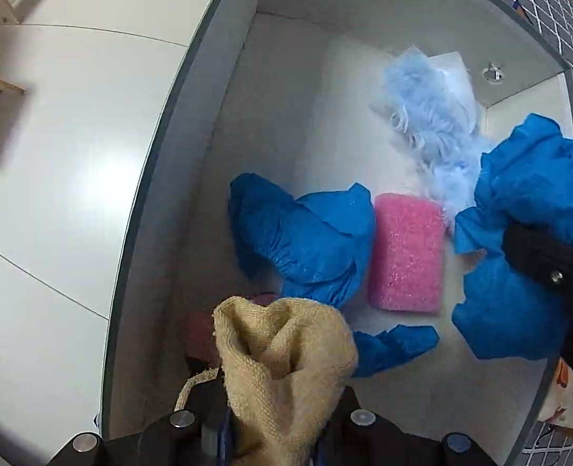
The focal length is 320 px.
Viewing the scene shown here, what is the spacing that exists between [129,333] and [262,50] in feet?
0.61

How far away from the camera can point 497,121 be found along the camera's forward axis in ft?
0.68

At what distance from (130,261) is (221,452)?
0.06m

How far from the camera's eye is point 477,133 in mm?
173

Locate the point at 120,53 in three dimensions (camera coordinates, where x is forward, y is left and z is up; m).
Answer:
(0.722, 0.451, 0.524)

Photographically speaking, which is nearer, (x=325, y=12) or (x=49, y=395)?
(x=325, y=12)

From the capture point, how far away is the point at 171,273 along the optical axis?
6.50 inches

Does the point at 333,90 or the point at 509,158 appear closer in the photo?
the point at 509,158

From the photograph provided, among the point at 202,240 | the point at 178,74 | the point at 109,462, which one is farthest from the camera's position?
the point at 202,240

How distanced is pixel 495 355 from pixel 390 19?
0.20 m

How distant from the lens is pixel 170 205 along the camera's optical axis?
0.13 meters

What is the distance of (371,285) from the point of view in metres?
0.18

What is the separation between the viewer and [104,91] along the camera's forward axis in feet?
2.34

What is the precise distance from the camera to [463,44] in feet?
0.55

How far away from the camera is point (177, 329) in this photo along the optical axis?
0.569 ft

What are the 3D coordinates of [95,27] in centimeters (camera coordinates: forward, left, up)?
(71.7, 56.3, 66.1)

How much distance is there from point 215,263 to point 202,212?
0.03m

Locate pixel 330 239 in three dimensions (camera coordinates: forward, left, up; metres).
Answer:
(0.151, -0.021, -0.003)

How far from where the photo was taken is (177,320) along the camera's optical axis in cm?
17.4

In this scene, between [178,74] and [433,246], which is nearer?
[178,74]

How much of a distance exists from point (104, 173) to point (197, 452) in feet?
2.62

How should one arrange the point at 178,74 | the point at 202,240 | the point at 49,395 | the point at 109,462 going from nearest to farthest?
the point at 109,462 → the point at 178,74 → the point at 202,240 → the point at 49,395

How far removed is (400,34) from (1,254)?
101.5cm
